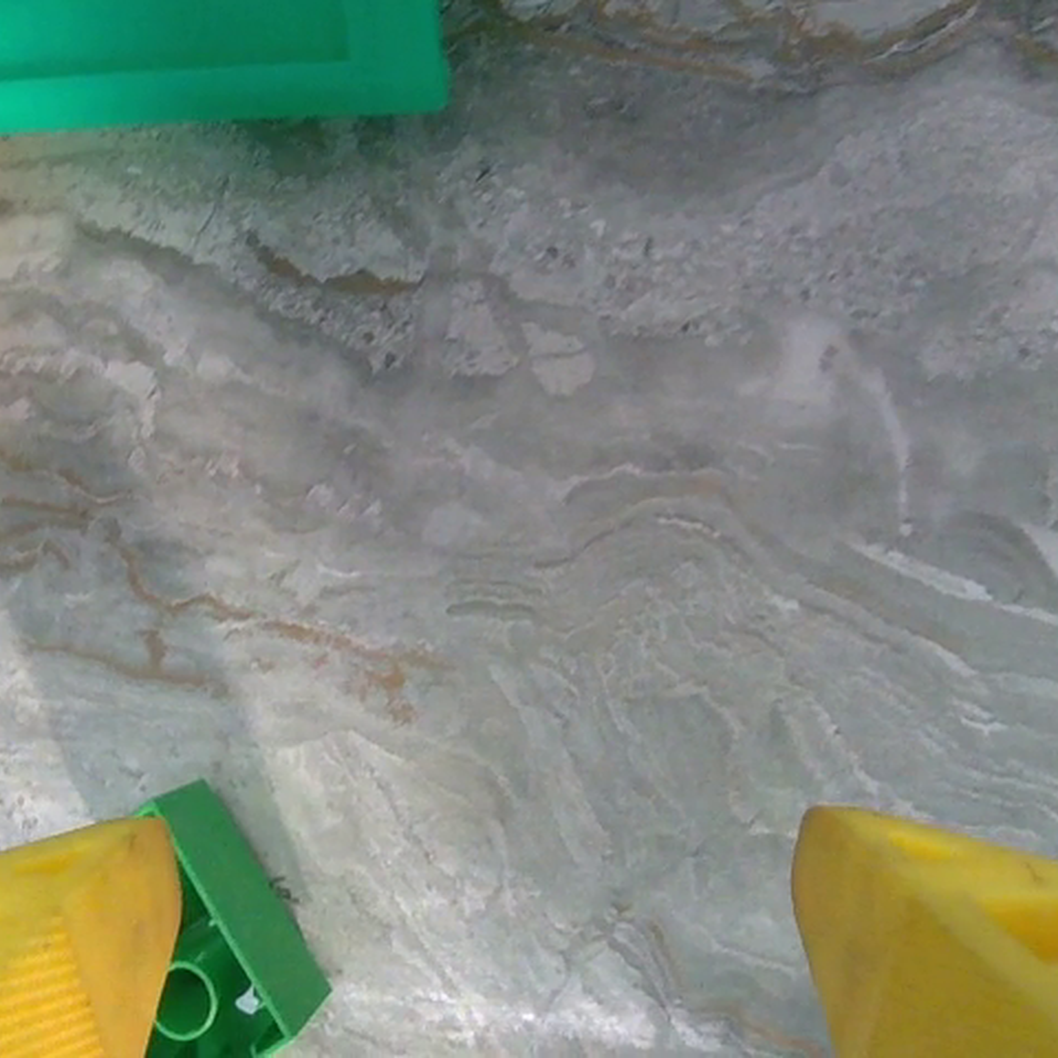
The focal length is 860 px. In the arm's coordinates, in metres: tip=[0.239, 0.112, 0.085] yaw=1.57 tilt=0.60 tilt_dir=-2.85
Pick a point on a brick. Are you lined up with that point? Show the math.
Brick: pixel (221, 959)
Spot straight below the gripper: (559, 763)
Gap right in the image ~ -0.061 m
Gap up in the image ~ -0.033 m
Image right, in the arm's axes = (cos(yaw), sin(yaw)) = (cos(1.57), sin(1.57)) = (0.001, 1.000)
Image up, in the arm's axes = (-sin(yaw), cos(yaw)) = (-1.000, 0.001)
Move = gap right * image right + gap up * image up = -0.061 * (0.001, 1.000) + (-0.033) * (-1.000, 0.001) = (0.033, -0.061) m
New position = tip + move = (0.239, 0.112) + (0.033, -0.061) = (0.272, 0.051) m
Length of the move = sqrt(0.033**2 + (-0.061)**2) = 0.069 m
Lined up (within 0.02 m)? 0.069 >= 0.02, so no
